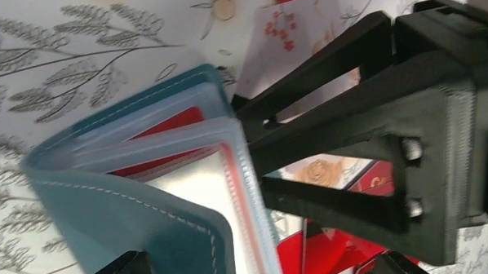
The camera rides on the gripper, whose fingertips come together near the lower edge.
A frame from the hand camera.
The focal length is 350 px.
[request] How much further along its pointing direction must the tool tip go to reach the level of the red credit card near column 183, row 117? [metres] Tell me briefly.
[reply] Approximately 0.056 metres.
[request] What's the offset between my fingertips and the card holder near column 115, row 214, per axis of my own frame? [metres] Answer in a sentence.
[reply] Move 0.038 metres to the left, 0.017 metres up and 0.002 metres forward.
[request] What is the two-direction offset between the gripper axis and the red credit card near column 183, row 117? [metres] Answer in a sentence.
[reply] Aligning the claw with the red credit card near column 183, row 117 in the gripper's frame takes 0.032 metres to the left and 0.022 metres up.
